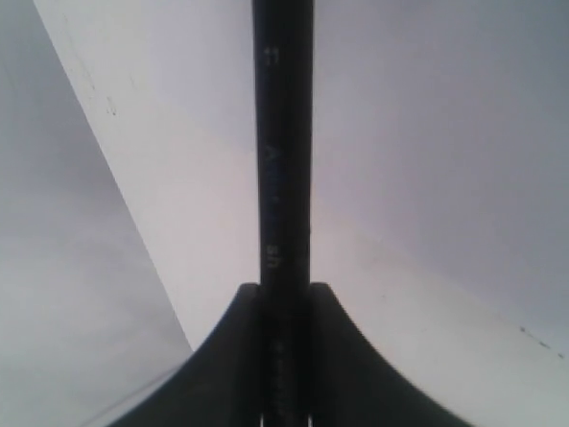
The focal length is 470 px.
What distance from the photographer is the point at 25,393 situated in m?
0.295

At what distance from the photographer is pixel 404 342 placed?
150 millimetres

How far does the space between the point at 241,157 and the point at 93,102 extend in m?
0.141

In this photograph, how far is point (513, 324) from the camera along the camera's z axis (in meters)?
0.119

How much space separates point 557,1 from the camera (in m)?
0.089

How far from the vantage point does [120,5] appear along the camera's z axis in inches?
8.43

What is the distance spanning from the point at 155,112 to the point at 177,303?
0.123 metres

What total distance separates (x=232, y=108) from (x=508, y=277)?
10.9 cm

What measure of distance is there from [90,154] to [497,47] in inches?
11.34

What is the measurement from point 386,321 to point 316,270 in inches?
1.21

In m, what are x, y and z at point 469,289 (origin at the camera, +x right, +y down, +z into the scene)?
(0.048, 0.020, 0.125)

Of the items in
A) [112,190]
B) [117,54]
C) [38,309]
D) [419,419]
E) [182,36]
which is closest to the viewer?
[419,419]

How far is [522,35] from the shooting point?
9.5 cm

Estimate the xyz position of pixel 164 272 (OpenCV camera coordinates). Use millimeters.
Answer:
(-72, 35, 286)

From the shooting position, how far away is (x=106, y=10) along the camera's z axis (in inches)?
8.87

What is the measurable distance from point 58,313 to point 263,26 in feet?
0.935

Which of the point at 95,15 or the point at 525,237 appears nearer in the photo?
the point at 525,237

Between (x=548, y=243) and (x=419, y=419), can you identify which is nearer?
(x=419, y=419)

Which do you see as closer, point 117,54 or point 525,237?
point 525,237

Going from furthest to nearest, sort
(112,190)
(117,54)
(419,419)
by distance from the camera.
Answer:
(112,190)
(117,54)
(419,419)

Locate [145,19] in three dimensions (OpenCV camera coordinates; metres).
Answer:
(-0.060, -0.084, 0.202)

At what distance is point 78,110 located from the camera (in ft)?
1.062

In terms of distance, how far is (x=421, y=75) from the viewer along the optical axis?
0.375ft
